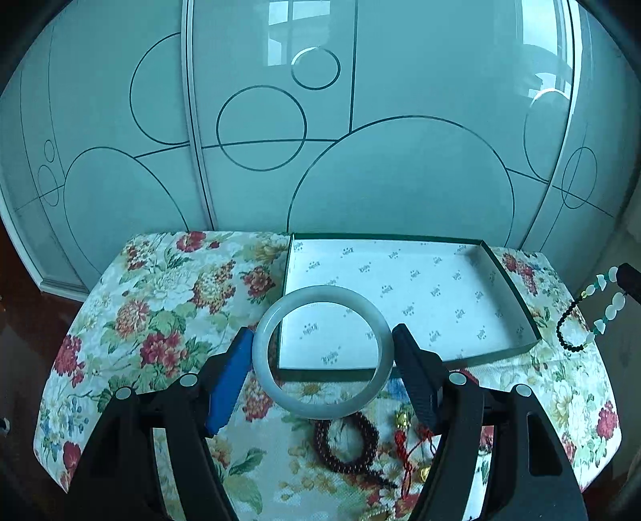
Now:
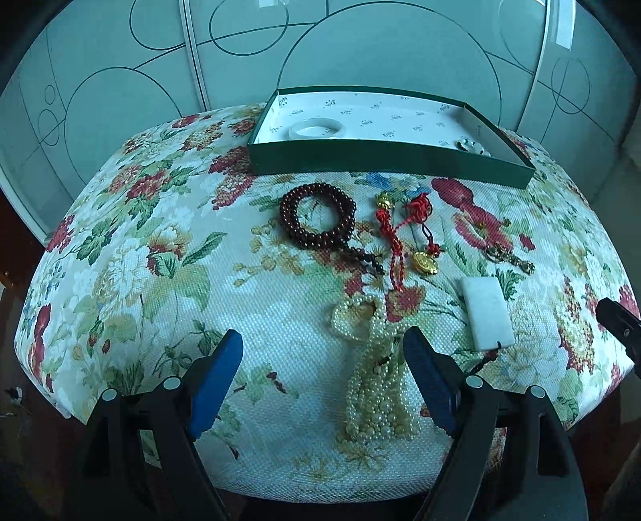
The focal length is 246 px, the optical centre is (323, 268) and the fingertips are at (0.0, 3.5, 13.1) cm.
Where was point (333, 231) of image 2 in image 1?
[359, 460]
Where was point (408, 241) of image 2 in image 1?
[417, 457]
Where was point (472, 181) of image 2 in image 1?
[480, 366]
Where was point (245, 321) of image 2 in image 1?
out of view
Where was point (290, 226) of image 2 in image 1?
[323, 454]
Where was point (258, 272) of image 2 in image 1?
[300, 490]
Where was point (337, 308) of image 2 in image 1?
[362, 516]
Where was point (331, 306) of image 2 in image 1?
[357, 513]
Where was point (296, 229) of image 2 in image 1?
[328, 457]
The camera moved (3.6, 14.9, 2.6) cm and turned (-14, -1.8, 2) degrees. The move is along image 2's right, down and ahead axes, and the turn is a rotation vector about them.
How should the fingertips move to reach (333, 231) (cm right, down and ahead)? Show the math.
Same point in image 1: (359, 460)
Lens distortion: too large to triangulate
Depth ~ 16.7 cm
Right of the camera = (x - centre x) * depth / focal length = (333 - 323) * 16.7 / 246 = 0.7 cm
Down from the camera = (y - centre y) * depth / focal length = (231 - 268) * 16.7 / 246 = -2.5 cm
Offset = (right, down, depth) - fingertips = (0.7, -2.5, 16.7) - (0.0, 3.5, 13.1) = (0.7, -6.0, 3.6) cm
Between the fingers? no
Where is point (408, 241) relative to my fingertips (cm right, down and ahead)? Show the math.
Same point in image 1: (417, 457)
Lens distortion: too large to triangulate
Depth ~ 17.7 cm
Right of the camera ~ 6.4 cm
Down from the camera ~ -2.0 cm
Offset = (right, down, depth) - fingertips = (6.4, -2.0, 17.7) - (0.0, 3.5, 13.1) = (6.4, -5.5, 4.6) cm
Between the fingers? no
